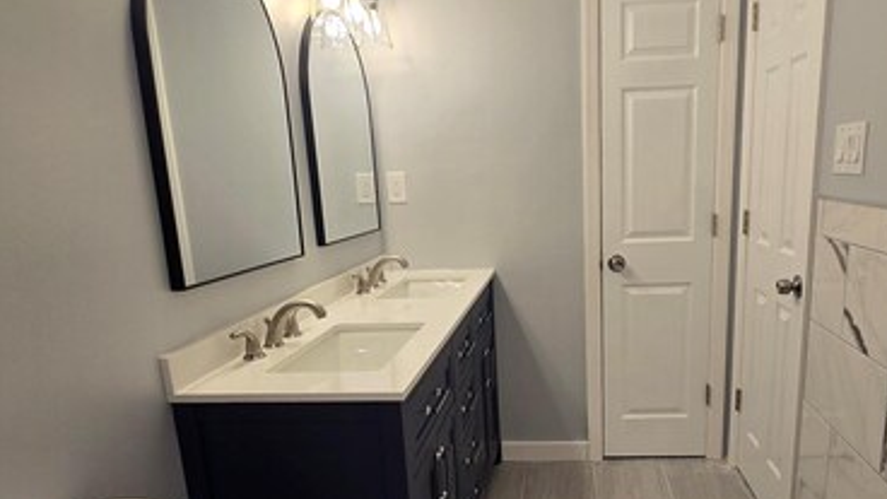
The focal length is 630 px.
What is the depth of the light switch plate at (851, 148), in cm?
158.6
